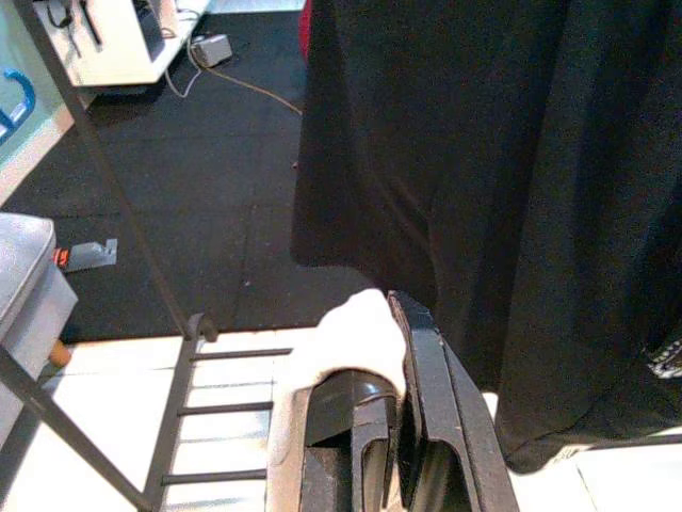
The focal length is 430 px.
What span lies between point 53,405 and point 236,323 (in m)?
0.498

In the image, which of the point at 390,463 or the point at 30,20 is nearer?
the point at 390,463

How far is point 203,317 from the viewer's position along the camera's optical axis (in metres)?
0.844

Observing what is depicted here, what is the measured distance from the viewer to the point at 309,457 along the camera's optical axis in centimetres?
6.9

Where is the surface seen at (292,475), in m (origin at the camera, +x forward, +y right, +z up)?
(0.084, -0.010, -0.044)

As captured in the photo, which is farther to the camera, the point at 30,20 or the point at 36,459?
the point at 36,459

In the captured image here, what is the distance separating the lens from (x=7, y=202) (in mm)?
1171

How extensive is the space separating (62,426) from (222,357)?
36.1 centimetres

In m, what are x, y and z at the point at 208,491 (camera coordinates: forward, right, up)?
(0.729, -0.227, -0.410)

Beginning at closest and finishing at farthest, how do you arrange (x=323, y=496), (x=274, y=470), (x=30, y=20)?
(x=323, y=496) < (x=274, y=470) < (x=30, y=20)

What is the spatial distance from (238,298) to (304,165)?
658 mm

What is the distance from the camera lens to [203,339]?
2.948 ft

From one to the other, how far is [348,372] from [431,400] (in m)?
0.014

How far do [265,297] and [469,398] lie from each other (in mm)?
899

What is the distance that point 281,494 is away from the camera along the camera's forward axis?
0.288 feet

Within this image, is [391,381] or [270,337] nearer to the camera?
[391,381]

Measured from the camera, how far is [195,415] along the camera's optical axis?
0.740m

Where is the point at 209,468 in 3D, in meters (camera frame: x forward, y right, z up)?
(0.745, -0.230, -0.379)

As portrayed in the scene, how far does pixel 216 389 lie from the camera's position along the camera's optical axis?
2.709 feet

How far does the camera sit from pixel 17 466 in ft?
2.424

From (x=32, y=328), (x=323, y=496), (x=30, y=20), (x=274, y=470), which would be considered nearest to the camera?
(x=323, y=496)

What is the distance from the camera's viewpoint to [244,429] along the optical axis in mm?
784
